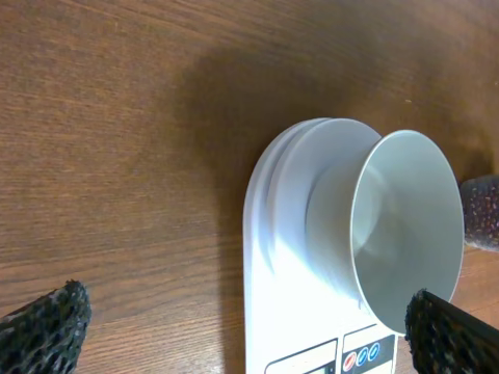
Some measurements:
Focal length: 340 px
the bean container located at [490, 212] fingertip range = 0.37 meters
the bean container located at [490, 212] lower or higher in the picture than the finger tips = higher
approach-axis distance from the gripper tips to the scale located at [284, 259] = 0.09 meters
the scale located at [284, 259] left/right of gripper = right
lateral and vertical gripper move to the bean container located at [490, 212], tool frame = 0.26 meters to the right, then 0.11 meters down
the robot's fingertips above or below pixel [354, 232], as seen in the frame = below
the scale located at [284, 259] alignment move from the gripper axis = 0.02 meters to the right, then 0.06 meters down
